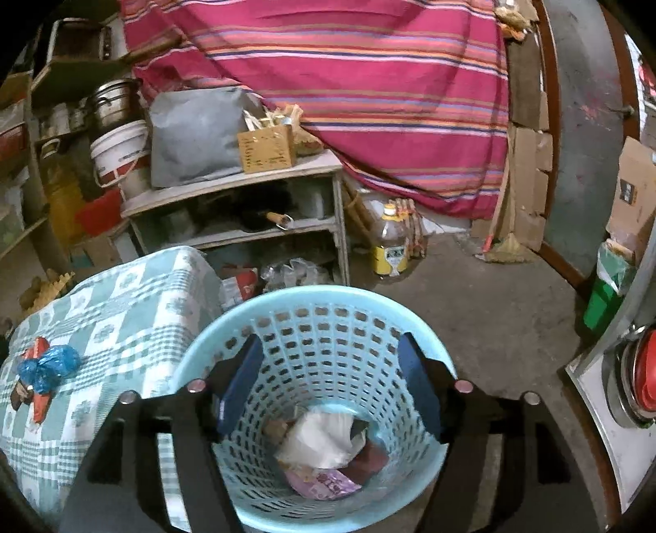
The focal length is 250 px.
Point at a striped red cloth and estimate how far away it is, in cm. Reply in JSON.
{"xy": [402, 85], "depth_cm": 81.9}
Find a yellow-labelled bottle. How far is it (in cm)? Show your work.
Location: (388, 232)
Endpoints: (387, 204), (391, 277)
Apparent span = sqrt((391 - 387)**2 + (277 - 204)**2) = 73 px
Real span ~ 30.7 cm
Depth = focal length * real span / apparent span = 250 * 30.7 / 73 = 105.1 cm
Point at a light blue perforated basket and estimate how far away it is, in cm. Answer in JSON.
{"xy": [331, 339], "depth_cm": 31.5}
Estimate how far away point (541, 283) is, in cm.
93.4
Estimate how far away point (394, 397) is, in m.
0.282
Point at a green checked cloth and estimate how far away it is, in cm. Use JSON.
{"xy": [133, 319], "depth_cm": 29.3}
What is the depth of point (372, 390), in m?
0.326
